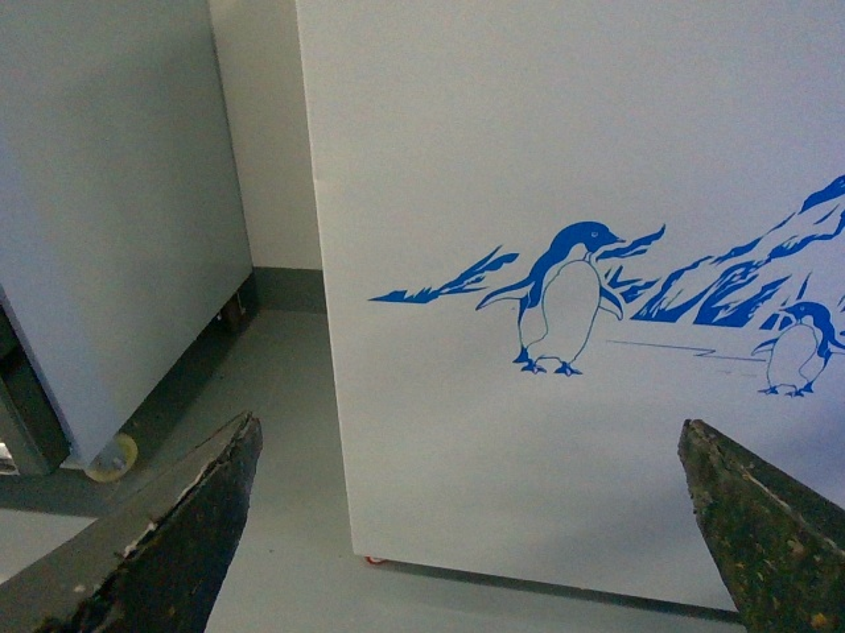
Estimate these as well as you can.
Input: Is the penguin graphic near (799, 352) still farther away than 40 cm along the line the tool tip is pointing?
A: No
B: Yes
Output: A
Input: The penguin graphic near (799, 352): left or right of the hand?
A: left
B: right
Output: B
